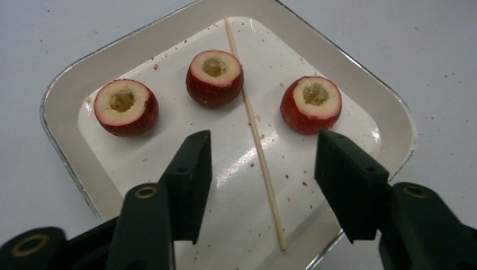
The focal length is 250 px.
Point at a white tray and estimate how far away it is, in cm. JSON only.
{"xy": [285, 52], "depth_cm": 16.1}
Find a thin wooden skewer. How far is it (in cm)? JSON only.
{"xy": [270, 192], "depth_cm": 12.1}
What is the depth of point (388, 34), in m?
0.177
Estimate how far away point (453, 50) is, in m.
0.173
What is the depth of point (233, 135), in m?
0.133
